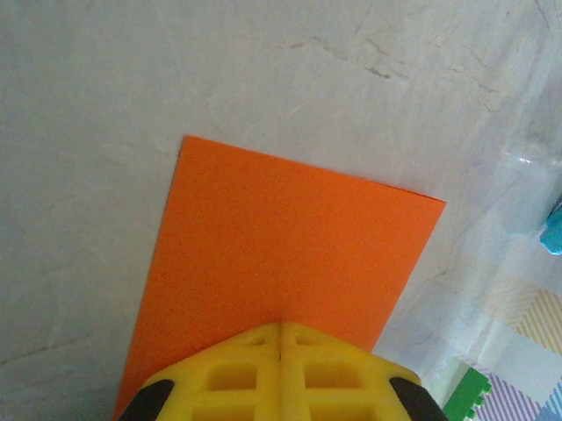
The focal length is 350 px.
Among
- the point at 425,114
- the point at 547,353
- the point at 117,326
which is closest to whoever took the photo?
the point at 117,326

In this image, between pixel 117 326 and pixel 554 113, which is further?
pixel 554 113

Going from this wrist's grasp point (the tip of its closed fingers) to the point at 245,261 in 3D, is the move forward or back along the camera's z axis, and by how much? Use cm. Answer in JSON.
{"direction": "back", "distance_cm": 1.9}

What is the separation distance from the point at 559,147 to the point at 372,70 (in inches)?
9.01

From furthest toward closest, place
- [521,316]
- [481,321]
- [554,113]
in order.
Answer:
[521,316] → [481,321] → [554,113]

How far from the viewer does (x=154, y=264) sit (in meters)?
0.060

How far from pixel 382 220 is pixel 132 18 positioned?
0.264 feet

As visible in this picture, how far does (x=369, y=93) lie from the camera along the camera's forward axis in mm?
79

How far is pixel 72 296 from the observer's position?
0.053m

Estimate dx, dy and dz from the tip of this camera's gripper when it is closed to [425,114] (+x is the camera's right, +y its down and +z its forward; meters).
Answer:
(0.042, -0.063, 0.006)

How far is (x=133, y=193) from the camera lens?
5.3cm

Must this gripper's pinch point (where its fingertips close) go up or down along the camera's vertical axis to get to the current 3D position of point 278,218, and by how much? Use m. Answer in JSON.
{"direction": "up", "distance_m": 0.034}

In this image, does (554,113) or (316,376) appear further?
(554,113)

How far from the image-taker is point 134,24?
44 millimetres

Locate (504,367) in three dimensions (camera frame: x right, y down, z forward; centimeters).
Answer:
(39.6, 27.1, 59.1)

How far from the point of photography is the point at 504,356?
0.592m

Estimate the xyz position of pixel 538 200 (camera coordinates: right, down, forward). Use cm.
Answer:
(19.4, -0.8, 25.2)

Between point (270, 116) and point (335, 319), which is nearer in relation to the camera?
point (270, 116)

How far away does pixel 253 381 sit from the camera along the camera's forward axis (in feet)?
0.234

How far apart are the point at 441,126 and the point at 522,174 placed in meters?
0.123

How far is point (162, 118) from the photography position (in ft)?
0.168

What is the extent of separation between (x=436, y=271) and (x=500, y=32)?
3.99 inches

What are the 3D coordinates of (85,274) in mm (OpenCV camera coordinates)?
(-30, 10, 53)

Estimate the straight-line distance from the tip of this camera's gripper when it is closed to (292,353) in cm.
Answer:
2.1

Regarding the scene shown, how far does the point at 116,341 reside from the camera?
0.202ft

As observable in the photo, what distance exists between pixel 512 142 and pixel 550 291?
552mm

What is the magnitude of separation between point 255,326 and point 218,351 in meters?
0.014
